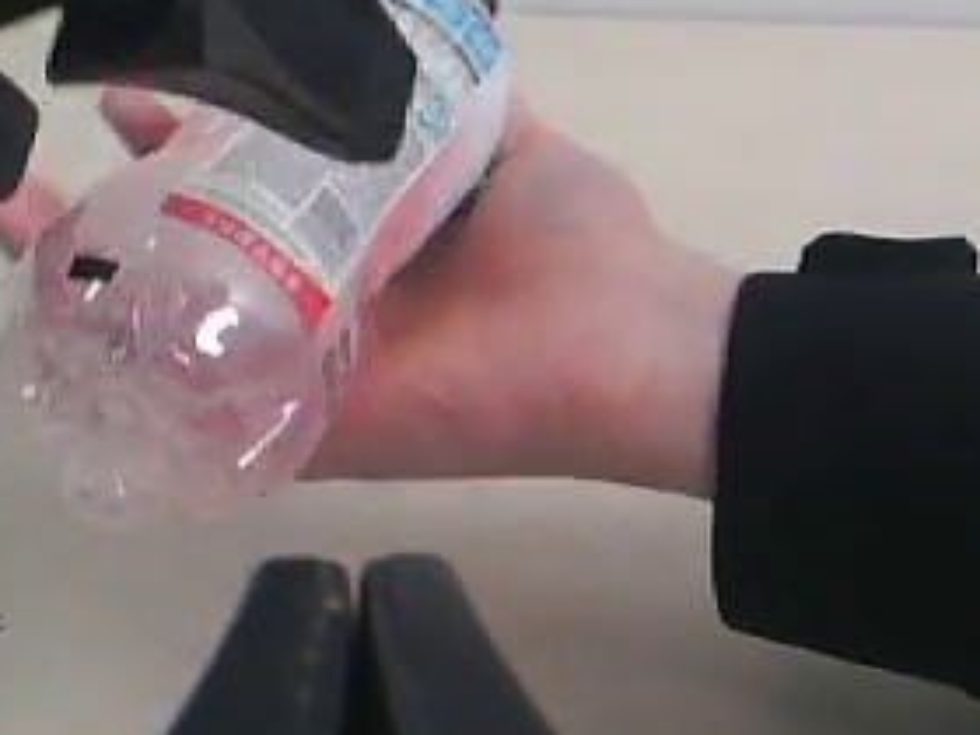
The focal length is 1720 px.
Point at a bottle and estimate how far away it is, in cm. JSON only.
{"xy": [246, 295], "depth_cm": 30.0}
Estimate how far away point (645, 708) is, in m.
0.418
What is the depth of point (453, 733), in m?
0.091
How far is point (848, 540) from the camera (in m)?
0.314
